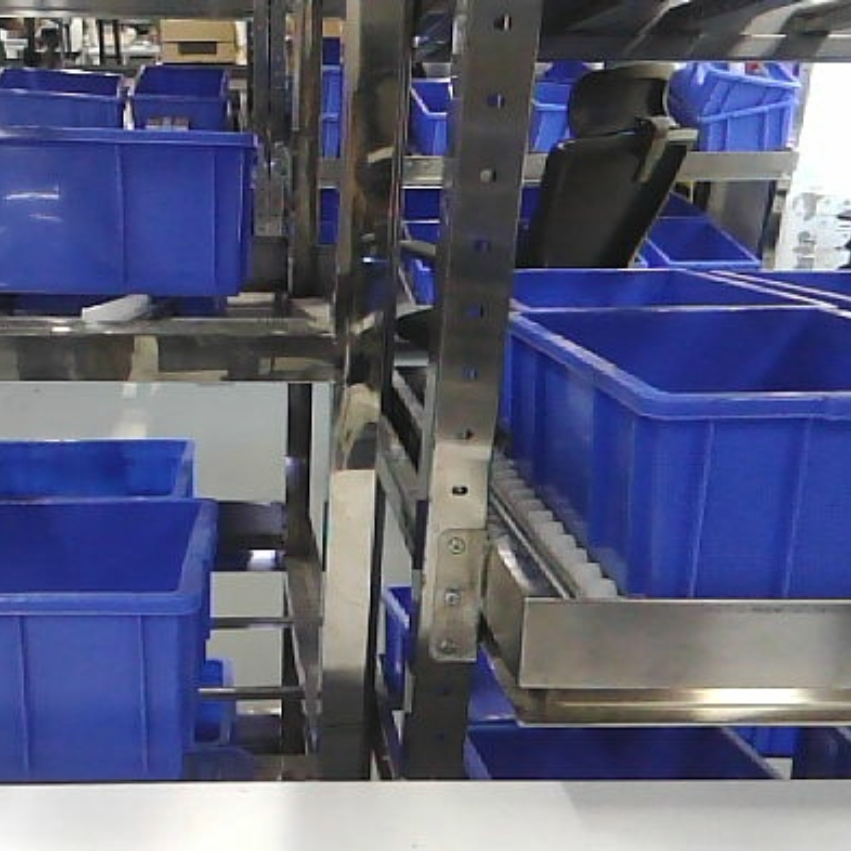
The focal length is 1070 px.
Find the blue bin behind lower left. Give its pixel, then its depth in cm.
(48, 466), 161.5 cm
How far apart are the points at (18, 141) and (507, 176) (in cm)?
59.3
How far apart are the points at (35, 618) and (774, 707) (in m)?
0.583
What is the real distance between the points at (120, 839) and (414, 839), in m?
0.219
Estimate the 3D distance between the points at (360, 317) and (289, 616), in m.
0.703
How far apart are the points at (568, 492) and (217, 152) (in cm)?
51.7
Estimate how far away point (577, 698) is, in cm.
81.0
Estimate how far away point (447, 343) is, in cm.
80.4
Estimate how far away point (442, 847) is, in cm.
78.8
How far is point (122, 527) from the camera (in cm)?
120.0
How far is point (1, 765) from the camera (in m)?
0.914
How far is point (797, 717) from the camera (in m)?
0.803
